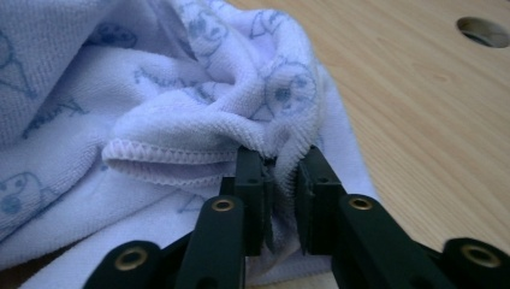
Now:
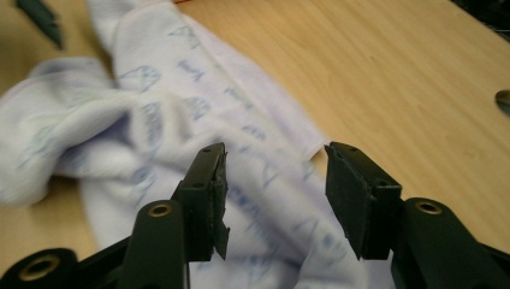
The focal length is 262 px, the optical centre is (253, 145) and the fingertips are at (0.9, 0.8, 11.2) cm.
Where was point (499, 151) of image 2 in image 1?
[471, 72]
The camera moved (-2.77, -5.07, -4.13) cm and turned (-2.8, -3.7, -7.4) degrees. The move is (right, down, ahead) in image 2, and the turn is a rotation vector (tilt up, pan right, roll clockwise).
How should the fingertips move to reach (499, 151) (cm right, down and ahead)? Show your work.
Match in image 1: (471, 72)
Lens distortion: small
Without the rotation = (471, 72) rotated by (2.8, 3.7, 7.4) degrees = (514, 85)
Disparity in y = 85 − 151 = -66 px
Pixels from centre = 85 − 145 = -60 px
Depth = (focal length × move down − pixels from centre × move ahead) / disparity = (262 × (-5.07) − (-60) × (-4.13)) / (-66) = (-1328.34 − 247.8) / (-66) = -1576.14 / (-66) = 23.9 cm
Right of the camera ≈ 22.7 cm
Down from the camera ≈ 0.5 cm
Offset = (right, down, depth) − fingertips = (22.7, 0.5, 23.9) − (0.9, 0.8, 11.2) = (21.8, -0.3, 12.7) cm
Is that point where the fingertips would close? no
